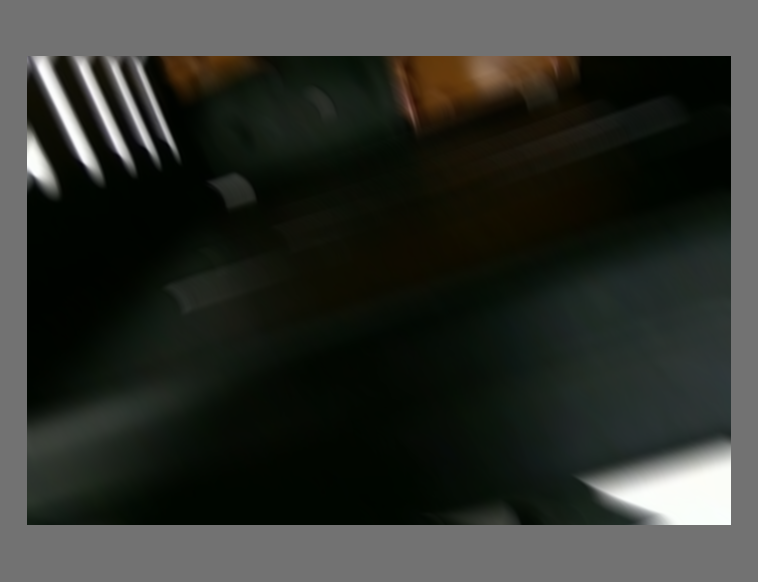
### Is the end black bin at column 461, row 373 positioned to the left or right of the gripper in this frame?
The side of the gripper that the end black bin at column 461, row 373 is on is the right.

